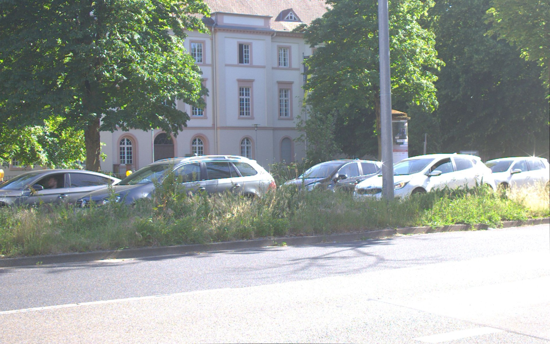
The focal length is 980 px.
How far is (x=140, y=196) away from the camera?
18.8 meters

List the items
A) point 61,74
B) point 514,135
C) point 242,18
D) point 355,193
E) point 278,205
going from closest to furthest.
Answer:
point 278,205
point 355,193
point 61,74
point 514,135
point 242,18

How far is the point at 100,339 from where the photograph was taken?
8407mm

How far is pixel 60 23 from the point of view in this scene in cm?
3637

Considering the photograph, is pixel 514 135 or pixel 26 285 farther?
pixel 514 135

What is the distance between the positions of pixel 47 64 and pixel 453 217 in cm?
2029

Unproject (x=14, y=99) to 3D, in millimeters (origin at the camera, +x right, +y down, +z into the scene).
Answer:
(-9375, -2487, 35622)

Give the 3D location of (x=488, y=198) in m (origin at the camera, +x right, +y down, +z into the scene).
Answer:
(4.67, 0.65, 21.28)

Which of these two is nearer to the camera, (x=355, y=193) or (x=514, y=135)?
(x=355, y=193)

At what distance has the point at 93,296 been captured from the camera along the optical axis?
10.9m

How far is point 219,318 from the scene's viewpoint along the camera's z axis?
9.55m

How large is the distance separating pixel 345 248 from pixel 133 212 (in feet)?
11.8

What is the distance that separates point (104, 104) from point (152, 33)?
3840mm

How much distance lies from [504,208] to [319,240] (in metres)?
5.83

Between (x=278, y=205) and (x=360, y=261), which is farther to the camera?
(x=278, y=205)

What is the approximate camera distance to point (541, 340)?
848 cm

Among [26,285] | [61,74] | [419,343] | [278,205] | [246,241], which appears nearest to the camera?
[419,343]

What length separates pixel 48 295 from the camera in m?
10.9

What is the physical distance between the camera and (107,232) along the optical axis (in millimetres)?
15159

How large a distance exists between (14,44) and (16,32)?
3.01 meters

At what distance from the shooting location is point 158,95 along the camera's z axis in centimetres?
3915

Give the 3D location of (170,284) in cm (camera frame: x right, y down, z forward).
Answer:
(-126, 140, 1194)

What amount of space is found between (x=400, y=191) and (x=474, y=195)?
2.36m
